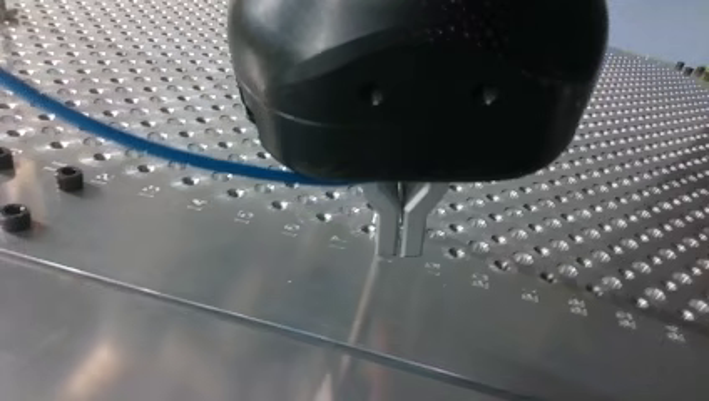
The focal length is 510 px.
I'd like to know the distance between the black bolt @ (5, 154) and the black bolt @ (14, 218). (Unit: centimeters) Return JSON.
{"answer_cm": 4.3}
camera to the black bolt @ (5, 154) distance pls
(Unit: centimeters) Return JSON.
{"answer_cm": 20.2}
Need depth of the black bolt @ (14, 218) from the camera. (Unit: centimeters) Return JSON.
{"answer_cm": 17.5}
